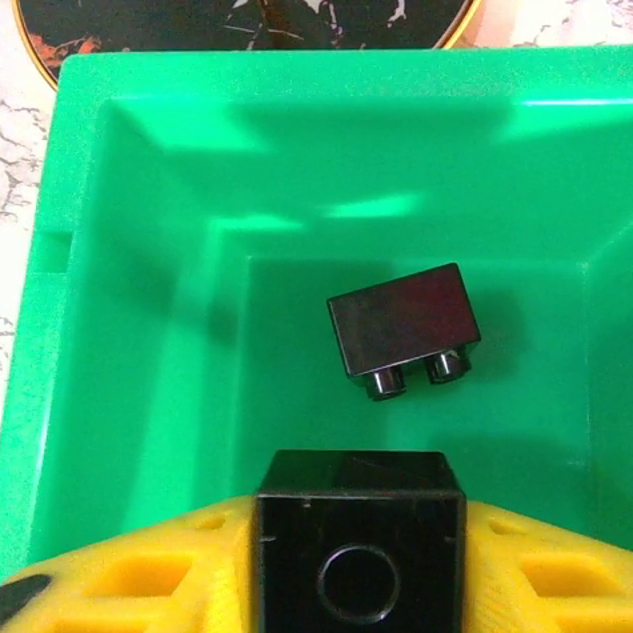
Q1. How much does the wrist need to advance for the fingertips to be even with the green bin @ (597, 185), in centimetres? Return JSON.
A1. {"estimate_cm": 3.4}

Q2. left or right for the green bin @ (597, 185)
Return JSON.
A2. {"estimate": "right"}

